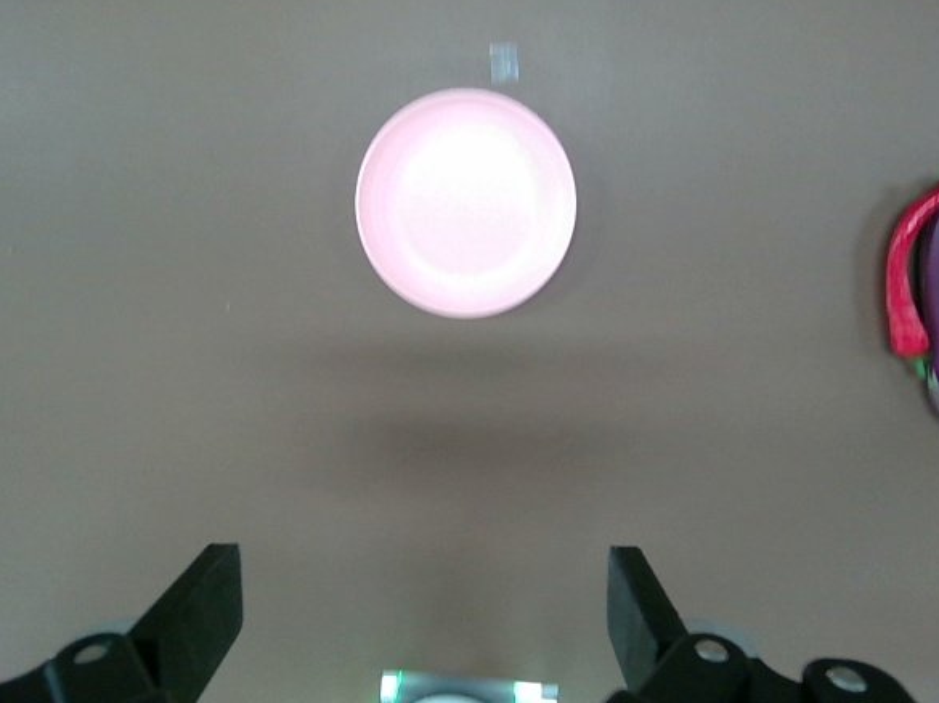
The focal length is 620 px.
Should the jaws be shifted right to match up with the pink plate @ (466, 203)?
yes
Determine if the end effector, advanced 700 millimetres along its pointing direction, would still be short of the pink plate @ (466, 203).
no
